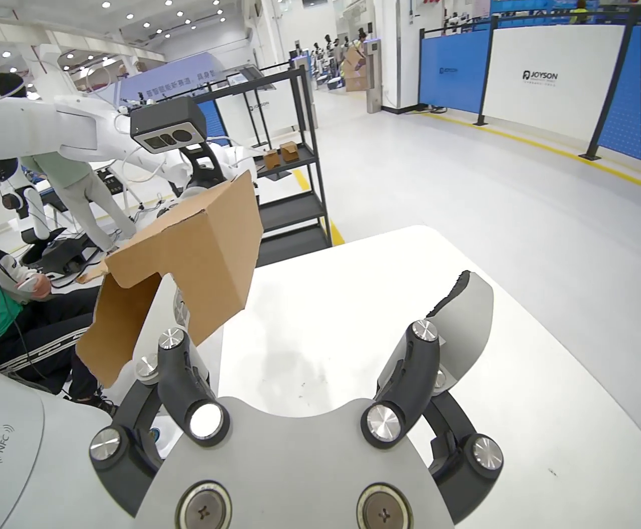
90 millimetres: is the surface at column 422, row 383 farther than that from the camera? No
camera to the surface at column 275, row 401 distance pls 416 millimetres
Find the depth of the surface at column 357, row 421. 61 millimetres
